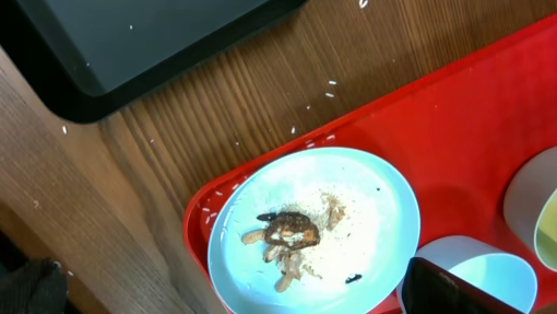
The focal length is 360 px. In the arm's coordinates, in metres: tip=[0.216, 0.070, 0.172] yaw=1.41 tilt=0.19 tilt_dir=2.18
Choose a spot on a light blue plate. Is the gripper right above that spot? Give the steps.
Light blue plate: pixel (307, 310)
Where the gripper would land: (201, 116)
Offset right in the image ≈ 0.095 m
Offset up in the image ≈ -0.188 m
Image right, in the arm's axes = (cos(yaw), sin(yaw)) = (cos(1.41), sin(1.41)) = (0.160, 0.987)
Image up, in the arm's axes = (-sin(yaw), cos(yaw)) = (-0.987, 0.160)
Move = offset right · image right + offset up · image up = 0.095 · (0.160, 0.987) + (-0.188) · (-0.987, 0.160) = (0.201, 0.064) m
New position = tip + move = (0.216, 0.070) + (0.201, 0.064) = (0.417, 0.134) m
Distance to move = √(0.201² + 0.064²) = 0.211 m
Lined up (within 0.02 m)? 0.211 ≥ 0.02, so no
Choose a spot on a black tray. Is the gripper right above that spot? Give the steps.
Black tray: pixel (76, 96)
Where the gripper would land: (201, 116)
Offset right in the image ≈ -0.086 m
Offset up in the image ≈ 0.018 m
Image right, in the arm's axes = (cos(yaw), sin(yaw)) = (cos(1.41), sin(1.41)) = (0.160, 0.987)
Image up, in the arm's axes = (-sin(yaw), cos(yaw)) = (-0.987, 0.160)
Move = offset right · image right + offset up · image up = -0.086 · (0.160, 0.987) + 0.018 · (-0.987, 0.160) = (-0.032, -0.082) m
New position = tip + move = (0.216, 0.070) + (-0.032, -0.082) = (0.184, -0.012) m
Distance to move = √((-0.032)² + (-0.082)²) = 0.088 m
Lined up (within 0.02 m)? 0.088 ≥ 0.02, so no
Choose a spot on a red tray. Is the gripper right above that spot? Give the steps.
Red tray: pixel (458, 128)
Where the gripper would land: (201, 116)
Offset right in the image ≈ 0.219 m
Offset up in the image ≈ -0.015 m
Image right, in the arm's axes = (cos(yaw), sin(yaw)) = (cos(1.41), sin(1.41)) = (0.160, 0.987)
Image up, in the arm's axes = (-sin(yaw), cos(yaw)) = (-0.987, 0.160)
Move = offset right · image right + offset up · image up = 0.219 · (0.160, 0.987) + (-0.015) · (-0.987, 0.160) = (0.050, 0.214) m
New position = tip + move = (0.216, 0.070) + (0.050, 0.214) = (0.266, 0.284) m
Distance to move = √(0.050² + 0.214²) = 0.220 m
Lined up (within 0.02 m)? 0.220 ≥ 0.02, so no
